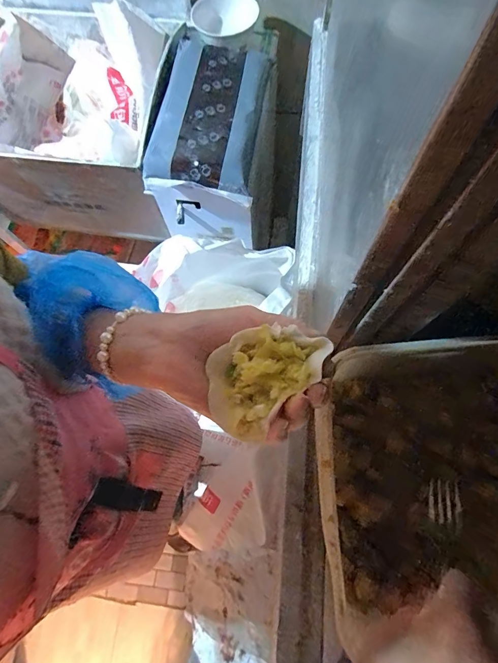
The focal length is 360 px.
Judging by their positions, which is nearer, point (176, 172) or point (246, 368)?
point (246, 368)

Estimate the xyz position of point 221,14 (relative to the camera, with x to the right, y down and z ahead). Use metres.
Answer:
(-0.059, -0.692, 0.791)

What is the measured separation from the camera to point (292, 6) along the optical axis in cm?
80.6

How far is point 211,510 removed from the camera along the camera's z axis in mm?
890

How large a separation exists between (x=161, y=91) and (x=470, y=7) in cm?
51.7

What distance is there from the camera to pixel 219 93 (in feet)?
2.224

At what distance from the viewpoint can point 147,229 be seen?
0.882m

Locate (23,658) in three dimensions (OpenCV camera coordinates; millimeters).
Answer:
(-669, 972, 1077)

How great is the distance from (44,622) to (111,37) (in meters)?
1.596

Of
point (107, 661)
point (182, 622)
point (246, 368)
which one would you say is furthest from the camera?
point (182, 622)

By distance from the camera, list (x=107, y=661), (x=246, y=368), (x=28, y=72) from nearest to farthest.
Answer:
(x=246, y=368) → (x=28, y=72) → (x=107, y=661)

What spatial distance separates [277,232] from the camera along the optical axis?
4.796 feet

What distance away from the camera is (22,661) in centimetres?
107.6

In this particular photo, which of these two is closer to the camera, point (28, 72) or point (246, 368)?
point (246, 368)

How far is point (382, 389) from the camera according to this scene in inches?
13.78

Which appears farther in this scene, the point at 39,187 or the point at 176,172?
the point at 39,187

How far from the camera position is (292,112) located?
3.299ft

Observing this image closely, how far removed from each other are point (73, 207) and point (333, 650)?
916 mm

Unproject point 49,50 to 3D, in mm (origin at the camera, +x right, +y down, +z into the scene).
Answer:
(-480, -676, 872)

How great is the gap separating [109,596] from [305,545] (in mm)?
1134

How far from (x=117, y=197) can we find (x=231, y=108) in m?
0.305

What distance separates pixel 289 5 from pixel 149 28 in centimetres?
31.6

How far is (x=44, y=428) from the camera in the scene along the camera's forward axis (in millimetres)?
262
